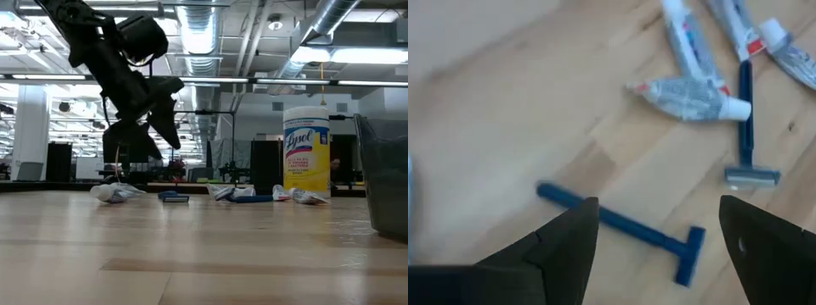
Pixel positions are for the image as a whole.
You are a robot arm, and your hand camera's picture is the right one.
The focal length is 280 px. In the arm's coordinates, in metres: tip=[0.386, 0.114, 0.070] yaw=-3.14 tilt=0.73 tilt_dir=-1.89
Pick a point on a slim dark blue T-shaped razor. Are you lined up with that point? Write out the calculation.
Slim dark blue T-shaped razor: pixel (635, 230)
Spot straight below the gripper: (621, 222)
Offset right in the picture ≈ 0.010 m
Offset up in the picture ≈ -0.006 m
Picture right, in the arm's axes = (cos(yaw), sin(yaw)) = (cos(-3.14), sin(-3.14)) = (-1.000, -0.002)
Picture up, in the arm's axes = (-sin(yaw), cos(yaw)) = (0.002, -1.000)
Move = offset right × picture right + offset up × picture up = 0.010 × (-1.000, -0.002) + (-0.006) × (0.002, -1.000) = (-0.010, 0.006) m
New position = tip + move = (0.386, 0.114) + (-0.010, 0.006) = (0.376, 0.120) m
Length of the move = √((-0.010)² + 0.006²) = 0.012 m
Lined up (within 0.02 m)? 0.012 < 0.02, so yes
